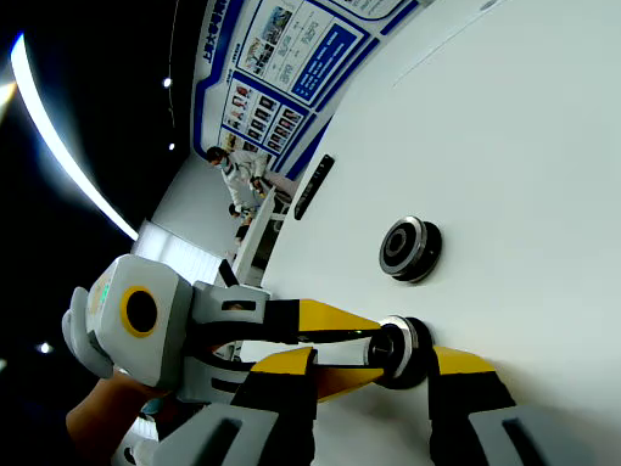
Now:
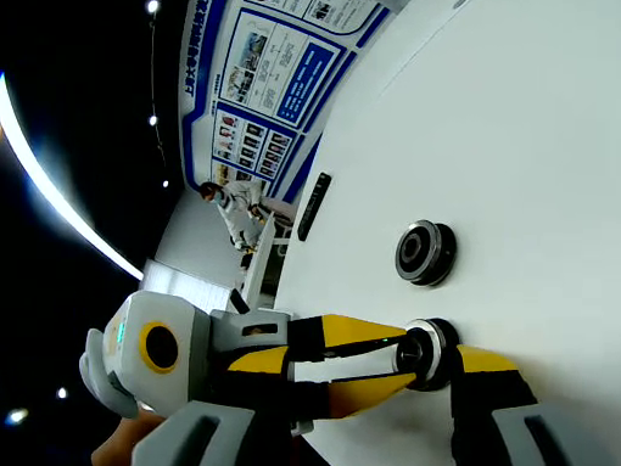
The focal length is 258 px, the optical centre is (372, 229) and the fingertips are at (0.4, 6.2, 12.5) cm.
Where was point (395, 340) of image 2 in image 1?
[368, 333]
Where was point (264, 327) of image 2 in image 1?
[244, 304]
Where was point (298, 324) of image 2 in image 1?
[276, 304]
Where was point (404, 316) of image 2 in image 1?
[381, 310]
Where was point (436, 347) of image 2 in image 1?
[408, 346]
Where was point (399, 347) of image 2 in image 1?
[372, 341]
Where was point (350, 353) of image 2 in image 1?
[323, 340]
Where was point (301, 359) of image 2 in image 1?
[275, 340]
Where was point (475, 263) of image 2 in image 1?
[458, 264]
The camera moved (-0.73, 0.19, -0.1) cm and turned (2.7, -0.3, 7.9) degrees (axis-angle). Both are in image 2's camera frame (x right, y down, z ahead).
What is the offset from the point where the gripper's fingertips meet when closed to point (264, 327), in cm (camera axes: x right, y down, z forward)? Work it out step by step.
Same point in image 1: (244, 304)
Lens distortion: too large to triangulate
Depth by eye ≈ 14.2 cm
Right of the camera ≈ -6.7 cm
Down from the camera ≈ 6.1 cm
From the fingertips = (right, down, depth) - fingertips = (-6.7, 6.1, 14.2) - (0.4, 6.2, 12.5) = (-7.1, -0.1, 1.7) cm
Between the fingers? no
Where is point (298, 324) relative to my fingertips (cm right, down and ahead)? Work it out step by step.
Same point in image 1: (276, 304)
Lens distortion: too large to triangulate
Depth by eye ≈ 14.1 cm
Right of the camera ≈ -4.4 cm
Down from the camera ≈ 5.6 cm
From the fingertips = (right, down, depth) - fingertips = (-4.4, 5.6, 14.1) - (0.4, 6.2, 12.5) = (-4.8, -0.6, 1.6) cm
Between the fingers? no
